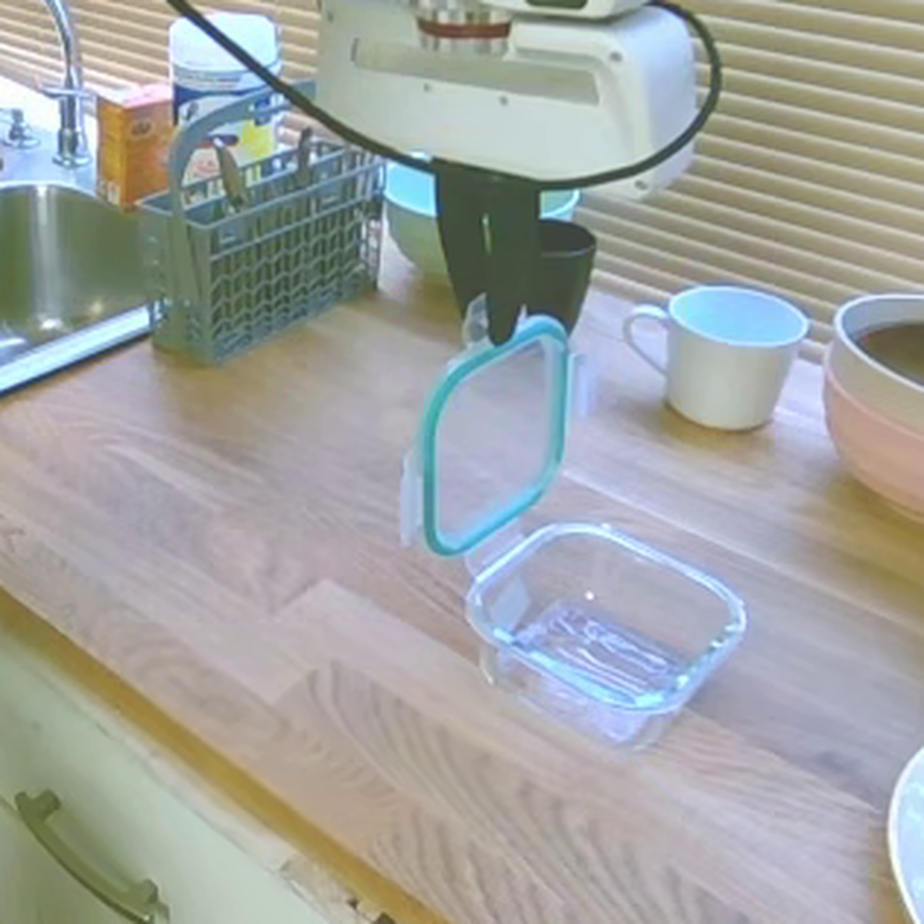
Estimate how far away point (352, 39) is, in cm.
57.0
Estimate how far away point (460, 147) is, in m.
0.550
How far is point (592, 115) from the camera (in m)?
0.490
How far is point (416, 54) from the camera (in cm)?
54.7
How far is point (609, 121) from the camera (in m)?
0.485
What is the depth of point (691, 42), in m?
0.475
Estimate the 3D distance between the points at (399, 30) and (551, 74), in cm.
8.5
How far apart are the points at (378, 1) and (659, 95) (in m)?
0.151
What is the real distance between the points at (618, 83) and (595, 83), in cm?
1.5
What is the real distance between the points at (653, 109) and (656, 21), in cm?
3.5
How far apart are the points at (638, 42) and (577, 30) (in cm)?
2.6
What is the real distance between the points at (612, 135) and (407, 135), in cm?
11.7
